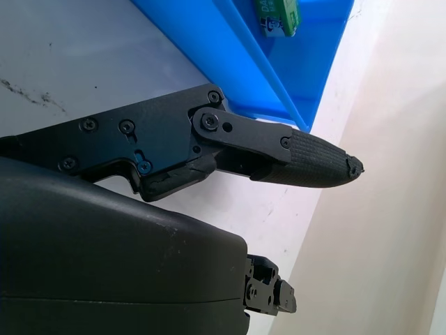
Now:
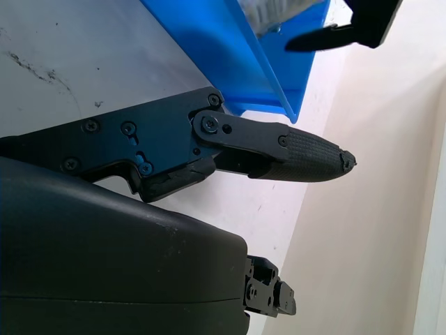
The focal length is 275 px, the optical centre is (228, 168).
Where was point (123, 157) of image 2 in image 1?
on the gripper
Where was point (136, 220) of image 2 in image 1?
on the gripper
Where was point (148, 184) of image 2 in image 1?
on the gripper
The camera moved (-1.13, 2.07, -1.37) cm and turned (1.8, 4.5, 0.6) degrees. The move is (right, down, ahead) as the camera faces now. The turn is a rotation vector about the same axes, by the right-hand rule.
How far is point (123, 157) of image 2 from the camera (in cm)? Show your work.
Same point in image 1: it moves with the camera, so can't triangulate
Estimated depth ≈ 7.2 cm
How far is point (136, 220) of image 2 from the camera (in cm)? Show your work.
Same point in image 1: it moves with the camera, so can't triangulate
Estimated depth ≈ 6.0 cm
